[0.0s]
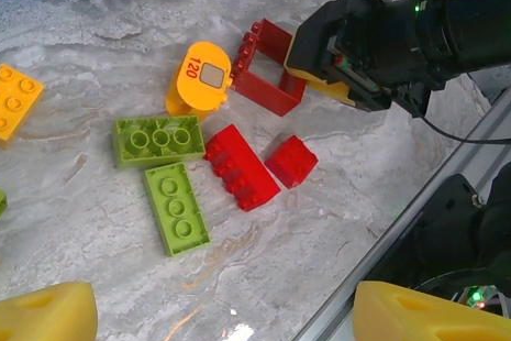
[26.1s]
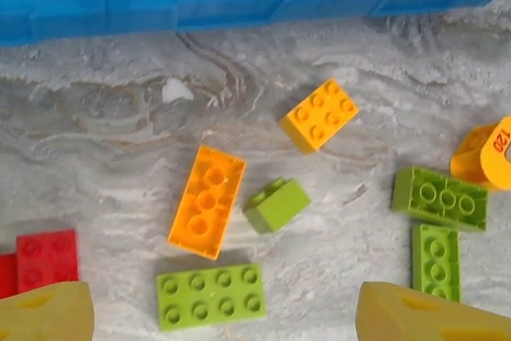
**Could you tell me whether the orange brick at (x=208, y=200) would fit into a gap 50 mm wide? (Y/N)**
Y.

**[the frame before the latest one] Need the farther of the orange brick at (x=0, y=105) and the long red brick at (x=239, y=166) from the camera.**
Depth comparison of the orange brick at (x=0, y=105) and the long red brick at (x=239, y=166): the farther is the long red brick.

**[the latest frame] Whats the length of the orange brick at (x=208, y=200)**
Taking its longest dimension, the orange brick at (x=208, y=200) measures about 63 mm.

